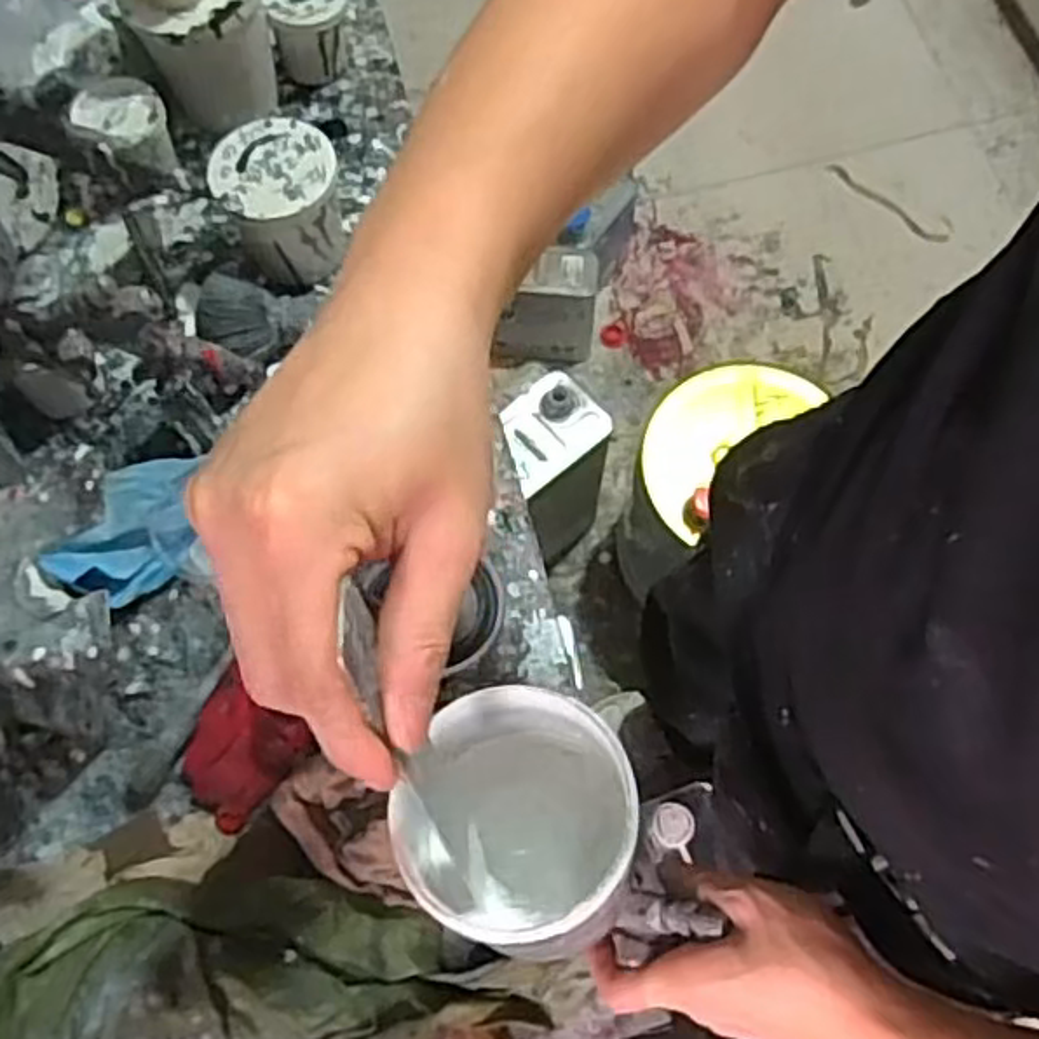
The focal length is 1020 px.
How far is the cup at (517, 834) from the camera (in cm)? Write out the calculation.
Opposite edges: (512, 684), (512, 958)
Actual size ≈ 11.1 cm
Apparent size = 958 − 684 = 274 px
Distance = focal length × actual size ÷ apparent size = 1020 × 11.1 ÷ 274 = 41.3 cm
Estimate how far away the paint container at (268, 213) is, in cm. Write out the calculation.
Opposite edges: (279, 116), (281, 288)
Actual size ≈ 13.3 cm
Apparent size = √((281 − 279)² + (288 − 116)²) = 172 px
Distance = focal length × actual size ÷ apparent size = 1020 × 13.3 ÷ 172 = 78.9 cm
